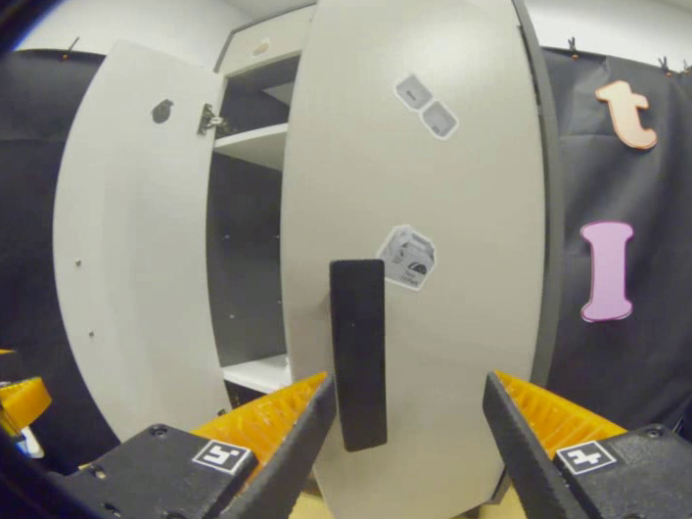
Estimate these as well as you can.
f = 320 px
[request] Estimate how far from the lens the surface at (266, 409) is. Measure in centimetres. Tell me briefly.
[reply] Somewhere near 11.3 cm.
[request] Say the depth of the surface at (583, 296). Measure in centimetres. Tell me briefly.
[reply] Close to 57.9 cm.
[request] What depth would a depth sensor at the camera report for the surface at (588, 277)? Measure in centimetres. Tell me briefly.
[reply] 57.2 cm or so.
[request] What's the z-distance of the surface at (311, 50) from the camera? Measure in centimetres. Tell me briefly.
[reply] Close to 21.4 cm.
[request] does the surface at (596, 111) sit further than 40 cm away from the lens
Answer yes or no.
[reply] yes
